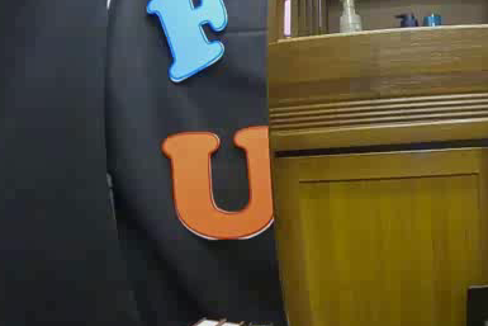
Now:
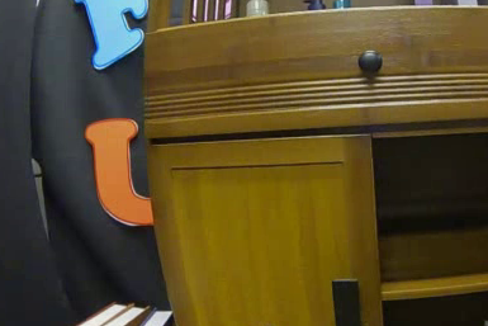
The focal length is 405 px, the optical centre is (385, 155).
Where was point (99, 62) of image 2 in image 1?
[176, 74]
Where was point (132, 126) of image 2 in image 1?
[213, 139]
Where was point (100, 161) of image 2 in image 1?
[178, 175]
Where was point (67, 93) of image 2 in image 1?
[142, 104]
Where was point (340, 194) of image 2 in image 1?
[474, 205]
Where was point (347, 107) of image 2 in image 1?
[480, 120]
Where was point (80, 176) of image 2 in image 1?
[156, 190]
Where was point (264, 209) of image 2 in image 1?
[398, 221]
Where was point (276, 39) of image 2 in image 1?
[406, 54]
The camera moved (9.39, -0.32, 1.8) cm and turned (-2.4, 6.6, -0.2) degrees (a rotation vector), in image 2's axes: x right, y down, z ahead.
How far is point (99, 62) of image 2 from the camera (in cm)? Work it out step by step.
Same point in image 1: (176, 74)
Lens distortion: too large to triangulate
Depth ≈ 80.0 cm
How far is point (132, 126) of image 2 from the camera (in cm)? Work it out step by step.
Same point in image 1: (213, 139)
Lens distortion: too large to triangulate
Depth ≈ 82.1 cm
